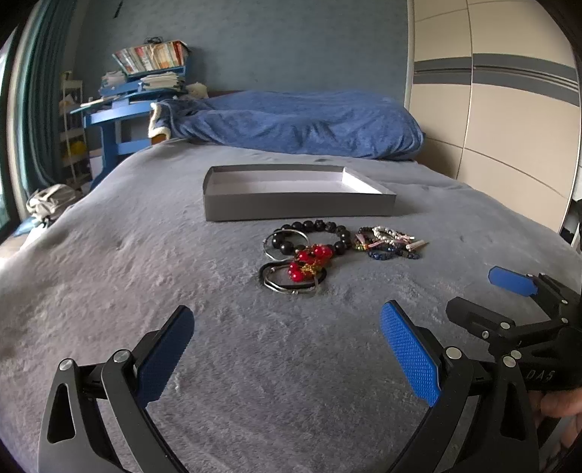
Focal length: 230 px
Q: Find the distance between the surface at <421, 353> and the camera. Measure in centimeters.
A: Somewhere near 6.6cm.
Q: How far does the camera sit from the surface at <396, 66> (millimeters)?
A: Around 1571mm.
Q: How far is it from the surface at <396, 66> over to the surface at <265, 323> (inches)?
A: Around 94.6in, point to point.
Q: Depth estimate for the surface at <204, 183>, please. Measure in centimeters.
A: About 32.0cm.
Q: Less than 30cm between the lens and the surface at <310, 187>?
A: No.
